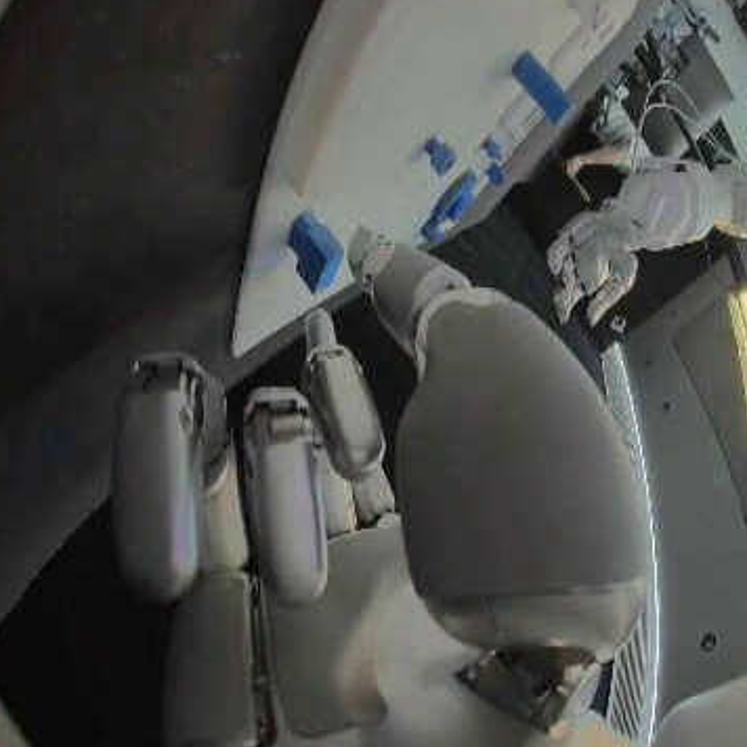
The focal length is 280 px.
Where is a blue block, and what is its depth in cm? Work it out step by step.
Pixel: (317, 254)
Edge pixels: (297, 267), (331, 233)
Apparent size = sqrt((331 - 297)^2 + (267 - 233)^2) = 48 px
Actual size: about 2.1 cm
Distance from the camera = focal length * actual size / apparent size = 280 * 2.1 / 48 = 12.2 cm
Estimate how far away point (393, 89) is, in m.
0.081
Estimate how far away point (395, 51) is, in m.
0.067
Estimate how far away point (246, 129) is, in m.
0.072
